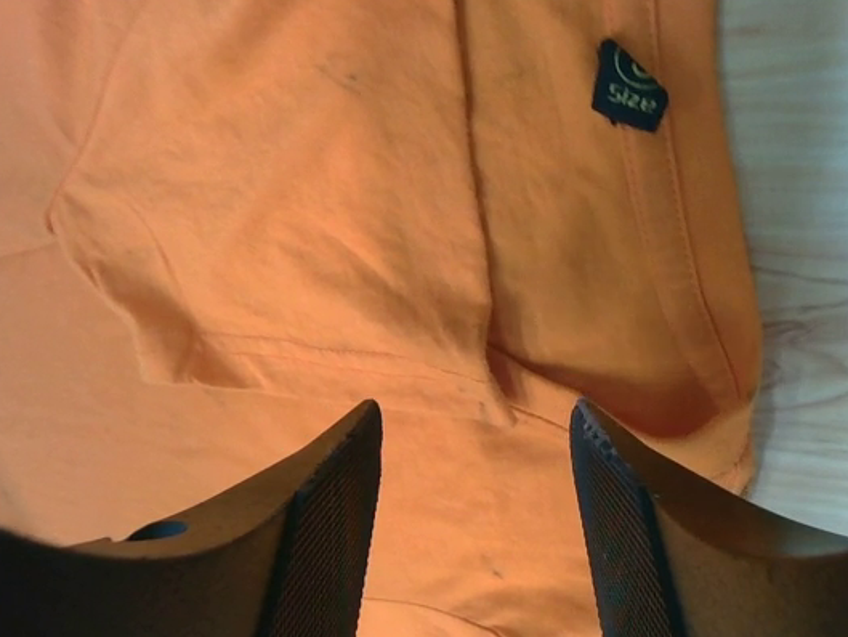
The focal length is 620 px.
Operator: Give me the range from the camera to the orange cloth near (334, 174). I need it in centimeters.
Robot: That's 17.6 cm.
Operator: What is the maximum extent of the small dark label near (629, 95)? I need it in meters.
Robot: 0.018 m end to end.
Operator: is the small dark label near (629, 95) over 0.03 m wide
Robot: No
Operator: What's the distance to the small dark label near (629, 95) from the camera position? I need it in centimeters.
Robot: About 12.9 cm from the camera.
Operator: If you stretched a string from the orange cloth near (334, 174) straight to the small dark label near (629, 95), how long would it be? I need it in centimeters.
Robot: I'd say 8.7 cm.
